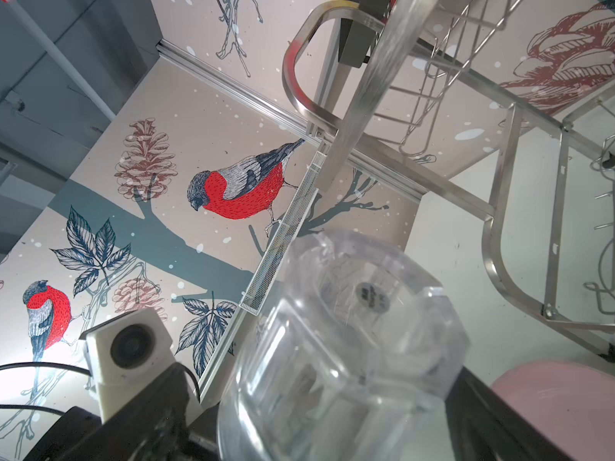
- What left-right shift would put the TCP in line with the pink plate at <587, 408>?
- right by 241 millimetres
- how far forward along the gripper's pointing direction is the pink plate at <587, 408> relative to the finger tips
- around 72 millimetres
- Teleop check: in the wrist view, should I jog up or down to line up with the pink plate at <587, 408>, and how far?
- down by 149 millimetres
